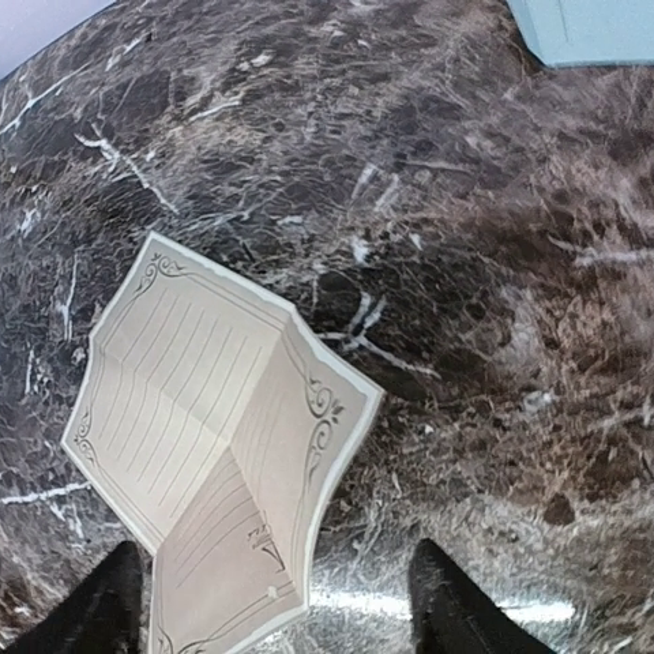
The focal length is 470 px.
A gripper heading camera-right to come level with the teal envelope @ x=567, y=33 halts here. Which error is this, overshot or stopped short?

stopped short

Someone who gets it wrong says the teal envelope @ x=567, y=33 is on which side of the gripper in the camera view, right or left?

left

